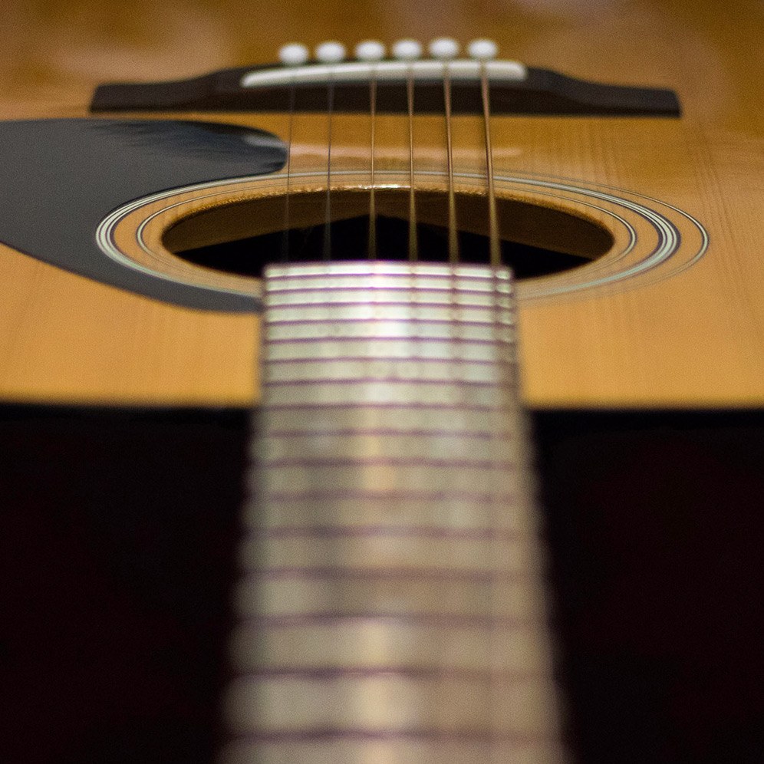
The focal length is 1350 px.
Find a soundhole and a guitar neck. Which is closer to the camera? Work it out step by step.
Soundhole: at (350, 232), depth ~ 33.5 cm
Guitar neck: at (392, 528), depth ~ 21.9 cm
Depths: 21.9 < 33.5
Answer: guitar neck
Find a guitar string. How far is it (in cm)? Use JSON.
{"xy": [489, 172], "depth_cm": 33.0}
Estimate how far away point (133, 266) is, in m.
0.280
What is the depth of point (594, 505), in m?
0.232
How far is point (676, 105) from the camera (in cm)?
36.5
